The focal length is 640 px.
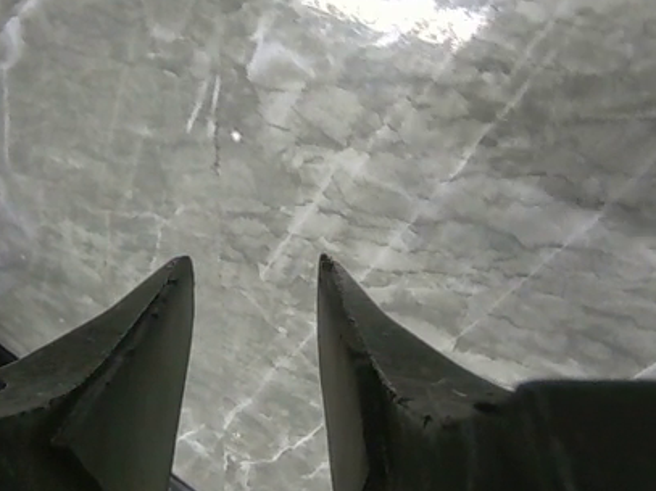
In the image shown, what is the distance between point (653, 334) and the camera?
0.566 feet

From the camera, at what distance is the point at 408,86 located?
171 millimetres

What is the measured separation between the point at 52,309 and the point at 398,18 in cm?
29.4

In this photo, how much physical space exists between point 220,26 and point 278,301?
108 mm

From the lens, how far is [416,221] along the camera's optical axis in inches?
7.63

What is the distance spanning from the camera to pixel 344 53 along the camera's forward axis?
0.18 metres

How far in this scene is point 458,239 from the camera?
0.19 m

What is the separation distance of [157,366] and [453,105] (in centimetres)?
10.3

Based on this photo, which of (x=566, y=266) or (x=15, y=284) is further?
(x=15, y=284)

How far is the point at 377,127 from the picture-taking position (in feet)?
0.60

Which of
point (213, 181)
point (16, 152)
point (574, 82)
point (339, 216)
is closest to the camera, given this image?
point (574, 82)

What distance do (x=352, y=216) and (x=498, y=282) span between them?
0.05 m

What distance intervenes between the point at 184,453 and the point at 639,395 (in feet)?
1.20

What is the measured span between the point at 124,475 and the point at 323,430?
0.647ft

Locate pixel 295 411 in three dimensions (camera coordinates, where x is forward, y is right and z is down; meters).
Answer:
(0.282, -0.015, 0.072)

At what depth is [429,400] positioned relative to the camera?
0.07 metres

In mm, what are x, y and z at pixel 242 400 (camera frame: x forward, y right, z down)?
(301, -41, 72)

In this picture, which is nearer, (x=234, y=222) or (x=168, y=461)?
(x=168, y=461)

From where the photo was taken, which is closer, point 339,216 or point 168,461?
point 168,461

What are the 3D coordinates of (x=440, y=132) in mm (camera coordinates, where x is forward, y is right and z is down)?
(174, 31, -31)

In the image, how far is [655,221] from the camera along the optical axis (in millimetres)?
157

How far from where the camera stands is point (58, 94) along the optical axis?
258 mm

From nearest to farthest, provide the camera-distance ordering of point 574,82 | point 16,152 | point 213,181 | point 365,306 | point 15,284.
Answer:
point 365,306 → point 574,82 → point 213,181 → point 16,152 → point 15,284
